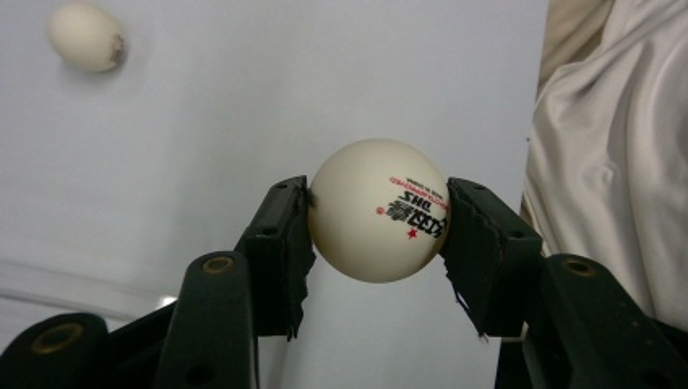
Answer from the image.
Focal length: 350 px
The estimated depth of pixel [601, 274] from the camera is 6.6 centimeters.
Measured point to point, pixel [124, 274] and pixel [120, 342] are 19.3 centimeters apart.
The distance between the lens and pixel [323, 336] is 22.4 centimeters.
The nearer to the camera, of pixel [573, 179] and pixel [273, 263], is pixel [273, 263].
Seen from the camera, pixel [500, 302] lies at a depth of 7.6 centimeters.
